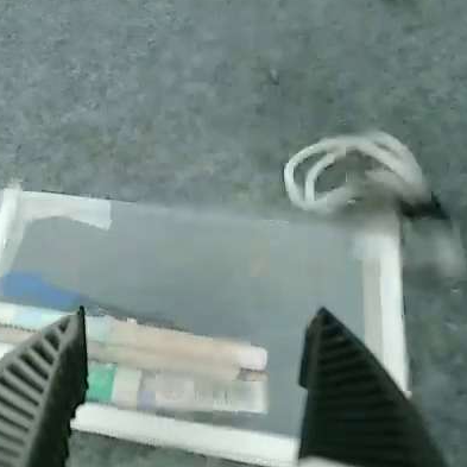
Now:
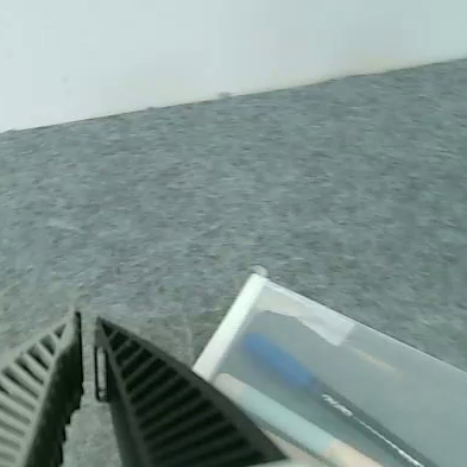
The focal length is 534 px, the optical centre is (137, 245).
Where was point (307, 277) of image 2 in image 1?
[71, 172]
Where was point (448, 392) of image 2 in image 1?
[213, 235]
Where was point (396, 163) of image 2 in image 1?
[134, 31]
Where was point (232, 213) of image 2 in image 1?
out of view
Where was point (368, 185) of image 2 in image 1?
[112, 61]
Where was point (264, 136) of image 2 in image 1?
[1, 39]
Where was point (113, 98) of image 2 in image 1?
out of view
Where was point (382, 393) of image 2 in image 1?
[156, 258]
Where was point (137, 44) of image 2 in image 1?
out of view
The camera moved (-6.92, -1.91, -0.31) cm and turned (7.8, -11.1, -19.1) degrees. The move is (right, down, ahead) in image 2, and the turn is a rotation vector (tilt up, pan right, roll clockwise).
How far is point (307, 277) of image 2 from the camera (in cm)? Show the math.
In image 1: (71, 172)
Lens distortion: small
With the camera's turn undone = (71, 172) rotated by (-7.8, 11.1, 19.1) degrees = (188, 244)
Shift in x = 188 - 307 = -119 px
Pixels from centre = 188 - 137 = 51 px
Depth = (focal length · move right - pixels from centre · move ahead) / shift = (534 · (-6.92) - 51 · (-0.31)) / (-119) = (-3695.28 - (-15.81)) / (-119) = -3679.47 / (-119) = 30.9 cm
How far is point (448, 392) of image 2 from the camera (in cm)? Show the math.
In image 1: (213, 235)
Lens distortion: small
With the camera's turn undone = (213, 235) rotated by (-7.8, 11.1, 19.1) degrees = (309, 353)
Shift in x = 309 - 448 = -139 px
Pixels from centre = 309 - 137 = 172 px
Depth = (focal length · move right - pixels from centre · move ahead) / shift = (534 · (-6.92) - 172 · (-0.31)) / (-139) = (-3695.28 - (-53.32)) / (-139) = -3641.96 / (-139) = 26.2 cm
